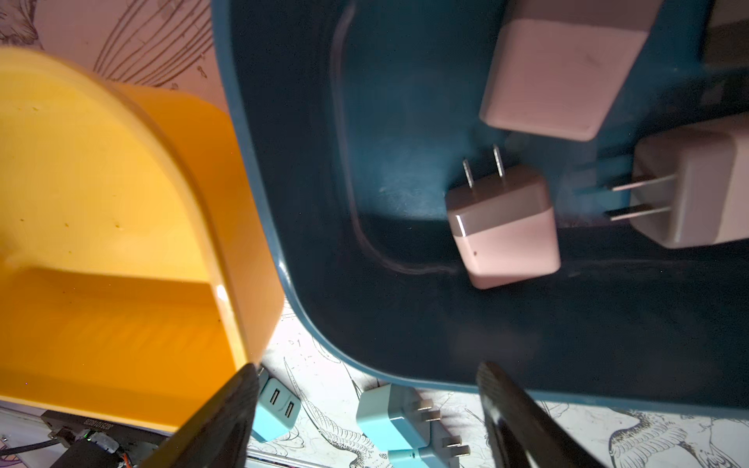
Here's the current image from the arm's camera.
The off-center distance of the teal plug at pixel (443,441) from the gripper centerline is 5.9 centimeters right.
Weighing the yellow tray at pixel (141,295) against the blue tray at pixel (355,83), the one closer to the hand is the blue tray.
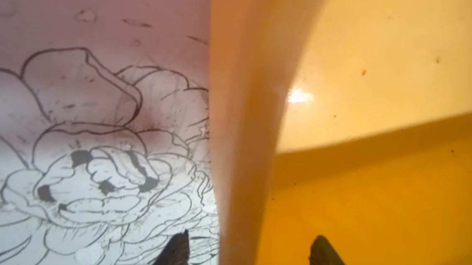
The off-center distance of the yellow tray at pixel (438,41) from the gripper centerline is 8.6 centimeters right.
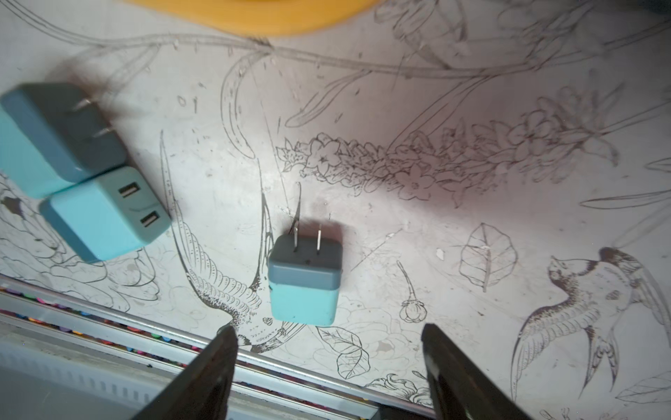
The off-center distance of the yellow tray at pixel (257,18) from the gripper centerline is 3.4 centimeters left.
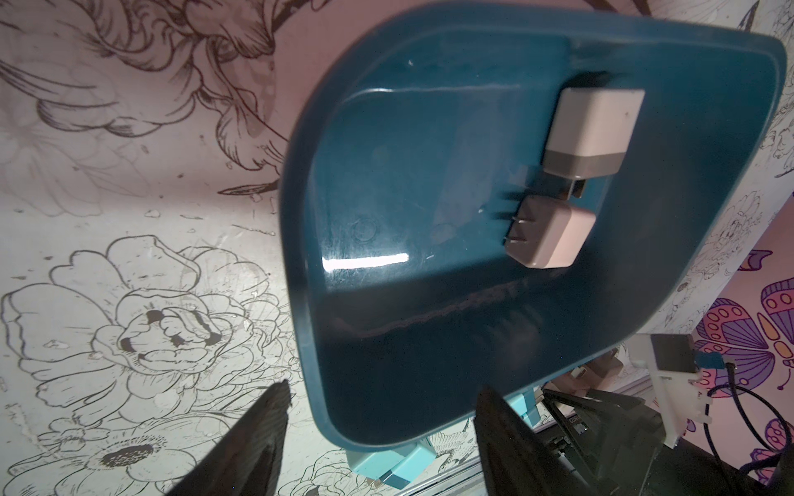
The off-center distance of the dark blue tray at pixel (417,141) from the gripper centerline is 1.6 centimeters right.
